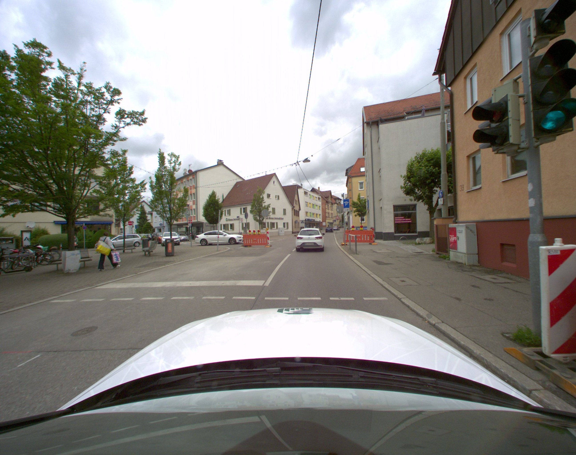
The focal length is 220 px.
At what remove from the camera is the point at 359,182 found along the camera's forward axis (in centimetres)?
4171

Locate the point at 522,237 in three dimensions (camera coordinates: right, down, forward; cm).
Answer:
(574, 27, 537)

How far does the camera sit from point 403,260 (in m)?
8.66

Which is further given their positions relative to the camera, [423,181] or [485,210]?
[423,181]

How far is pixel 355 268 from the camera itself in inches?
301

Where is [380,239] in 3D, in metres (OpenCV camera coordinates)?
(8.40, 1.21, 20.49)

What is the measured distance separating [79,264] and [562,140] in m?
15.2

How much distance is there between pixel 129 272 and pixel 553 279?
10.5 meters

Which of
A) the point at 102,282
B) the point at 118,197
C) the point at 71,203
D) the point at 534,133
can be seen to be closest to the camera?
the point at 534,133

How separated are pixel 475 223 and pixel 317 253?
7.02m

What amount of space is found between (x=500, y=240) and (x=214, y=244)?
850 inches

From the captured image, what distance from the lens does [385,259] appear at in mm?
9006

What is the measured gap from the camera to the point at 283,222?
39293 millimetres

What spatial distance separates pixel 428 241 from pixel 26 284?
737 inches

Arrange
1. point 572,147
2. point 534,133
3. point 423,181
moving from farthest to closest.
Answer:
point 423,181 > point 572,147 > point 534,133

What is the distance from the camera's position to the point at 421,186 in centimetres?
1446

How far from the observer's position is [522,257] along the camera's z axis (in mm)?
5363

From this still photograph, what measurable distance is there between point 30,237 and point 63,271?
25.4 metres

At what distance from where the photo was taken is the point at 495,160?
6221 millimetres

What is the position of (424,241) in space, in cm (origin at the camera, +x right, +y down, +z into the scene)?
(883, 103, 1439)

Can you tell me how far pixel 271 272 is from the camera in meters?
7.16

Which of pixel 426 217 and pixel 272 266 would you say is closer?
pixel 272 266
